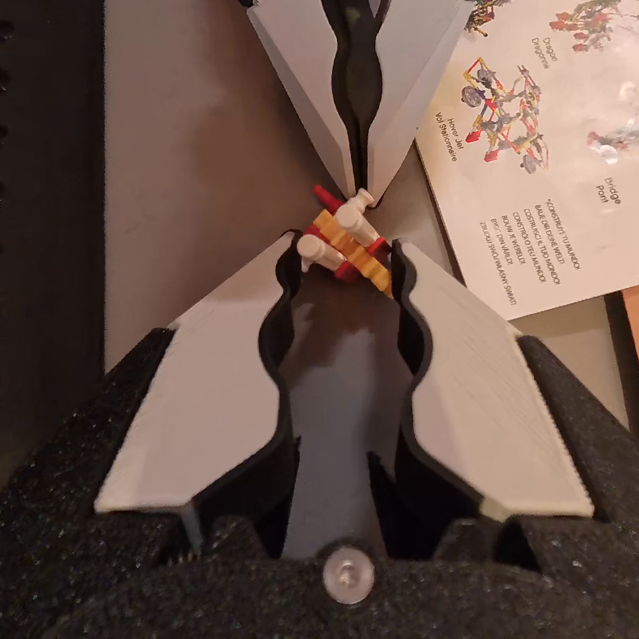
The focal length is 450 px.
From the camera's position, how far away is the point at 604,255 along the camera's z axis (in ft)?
0.44

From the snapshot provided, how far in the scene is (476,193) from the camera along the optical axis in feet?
0.48

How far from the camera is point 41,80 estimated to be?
0.541ft

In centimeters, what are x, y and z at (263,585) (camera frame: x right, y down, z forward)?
(-0.6, 2.9, 5.3)

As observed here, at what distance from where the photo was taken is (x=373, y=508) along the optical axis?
0.481 feet

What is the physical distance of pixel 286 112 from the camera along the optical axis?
0.565 ft

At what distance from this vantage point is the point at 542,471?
0.218 feet

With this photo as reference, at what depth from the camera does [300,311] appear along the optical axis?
0.16m

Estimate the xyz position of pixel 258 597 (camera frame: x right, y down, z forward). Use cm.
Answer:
(-0.6, 3.0, 5.2)

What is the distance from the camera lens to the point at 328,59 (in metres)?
0.12

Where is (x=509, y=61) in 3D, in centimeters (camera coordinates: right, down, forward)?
(7.0, -9.4, 15.1)

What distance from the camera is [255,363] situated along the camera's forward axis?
0.09 m
